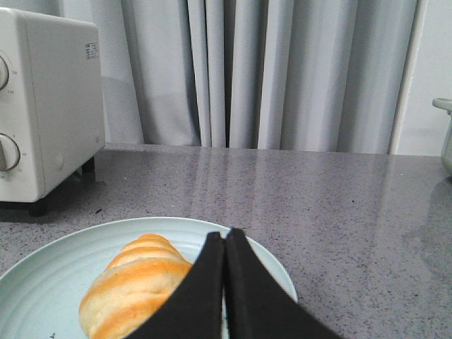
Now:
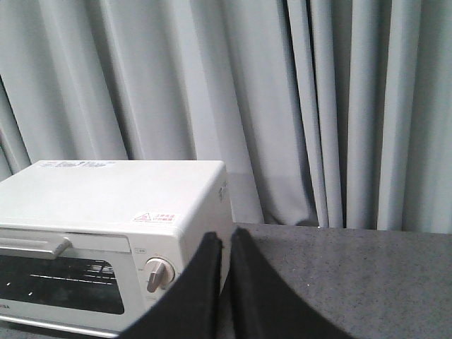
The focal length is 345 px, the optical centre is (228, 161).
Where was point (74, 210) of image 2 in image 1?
out of view
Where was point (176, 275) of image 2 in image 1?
[10, 77]
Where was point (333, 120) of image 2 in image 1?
[221, 28]
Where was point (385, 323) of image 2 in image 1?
[259, 194]
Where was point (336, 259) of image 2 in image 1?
[216, 162]
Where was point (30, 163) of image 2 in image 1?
out of view
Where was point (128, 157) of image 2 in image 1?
out of view
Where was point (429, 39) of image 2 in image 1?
out of view
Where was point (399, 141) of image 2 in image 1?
[280, 56]
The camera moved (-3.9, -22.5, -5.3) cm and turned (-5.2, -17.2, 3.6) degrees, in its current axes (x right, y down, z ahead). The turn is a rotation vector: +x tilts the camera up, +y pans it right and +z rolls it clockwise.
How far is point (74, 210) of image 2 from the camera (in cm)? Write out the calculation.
Same point in image 1: out of view, so can't triangulate
Depth ≈ 44.3 cm
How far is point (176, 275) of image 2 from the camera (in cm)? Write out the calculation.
Same point in image 1: (10, 77)
Lens distortion: small
Corrected for the turn = (10, 77) rotated by (5.2, 17.2, -3.6) degrees = (127, 65)
Shift in y = 65 − 275 = -210 px
Pixels from centre = 65 − 161 = -96 px
Depth = (focal length × move down − pixels from centre × move ahead) ÷ shift = (345 × (-22.5) − (-96) × (-5.3)) ÷ (-210) = (-7762.5 − 508.8) ÷ (-210) = -8271.3 ÷ (-210) = 39.4 cm
